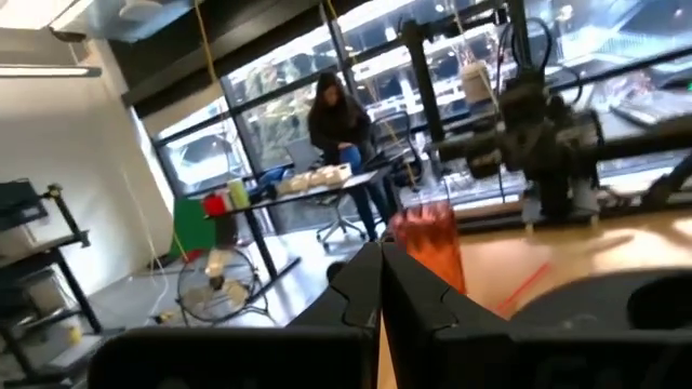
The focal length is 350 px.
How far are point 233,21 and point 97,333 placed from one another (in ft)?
11.052

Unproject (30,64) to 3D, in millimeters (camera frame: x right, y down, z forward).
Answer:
(-3551, -1492, 3860)

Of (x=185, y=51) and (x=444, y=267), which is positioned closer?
(x=444, y=267)

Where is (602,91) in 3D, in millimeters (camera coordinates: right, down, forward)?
(2177, -916, 2967)

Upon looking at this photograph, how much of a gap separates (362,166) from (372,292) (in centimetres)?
269.1

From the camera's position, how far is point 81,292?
3170 millimetres

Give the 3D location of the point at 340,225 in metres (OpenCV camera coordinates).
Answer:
(-0.100, 0.298, 3.821)

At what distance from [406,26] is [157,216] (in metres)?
4.785

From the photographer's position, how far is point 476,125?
120.3cm

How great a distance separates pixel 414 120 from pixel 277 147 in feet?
5.566

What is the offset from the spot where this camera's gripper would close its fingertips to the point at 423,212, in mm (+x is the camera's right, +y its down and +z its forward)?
(99, 2, 404)

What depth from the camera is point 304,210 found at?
4243mm

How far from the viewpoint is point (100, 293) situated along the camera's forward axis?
440.6 cm

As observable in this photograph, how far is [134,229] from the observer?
4628mm

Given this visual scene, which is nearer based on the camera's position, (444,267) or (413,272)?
(413,272)

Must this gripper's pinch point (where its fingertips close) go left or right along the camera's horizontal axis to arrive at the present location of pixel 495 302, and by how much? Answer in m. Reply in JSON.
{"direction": "right", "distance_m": 0.211}

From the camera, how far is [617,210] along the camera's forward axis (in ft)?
2.148

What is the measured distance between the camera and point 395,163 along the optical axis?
2576 millimetres

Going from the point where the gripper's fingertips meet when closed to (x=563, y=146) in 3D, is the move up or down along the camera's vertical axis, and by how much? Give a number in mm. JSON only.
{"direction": "up", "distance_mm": 96}

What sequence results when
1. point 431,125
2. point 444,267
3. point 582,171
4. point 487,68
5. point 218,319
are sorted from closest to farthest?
1. point 444,267
2. point 582,171
3. point 431,125
4. point 487,68
5. point 218,319

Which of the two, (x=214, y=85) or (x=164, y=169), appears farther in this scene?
(x=164, y=169)

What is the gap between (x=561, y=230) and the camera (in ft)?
2.204

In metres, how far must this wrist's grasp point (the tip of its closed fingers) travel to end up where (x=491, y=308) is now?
0.475

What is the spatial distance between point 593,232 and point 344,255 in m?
2.790

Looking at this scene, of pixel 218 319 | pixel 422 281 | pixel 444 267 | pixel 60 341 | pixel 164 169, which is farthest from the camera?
pixel 164 169

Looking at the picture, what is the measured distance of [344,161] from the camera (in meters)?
2.915

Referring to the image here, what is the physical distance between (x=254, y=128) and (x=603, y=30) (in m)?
3.600
